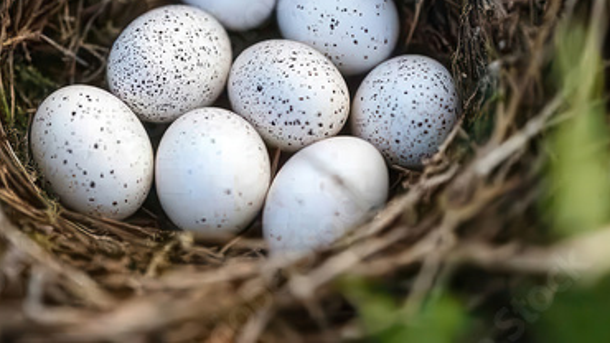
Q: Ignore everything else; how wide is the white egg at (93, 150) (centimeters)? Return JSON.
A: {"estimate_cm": 1.4}
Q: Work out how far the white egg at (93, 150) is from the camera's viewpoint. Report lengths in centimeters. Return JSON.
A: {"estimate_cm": 13.1}
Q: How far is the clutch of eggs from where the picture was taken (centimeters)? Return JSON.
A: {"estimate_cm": 13.8}
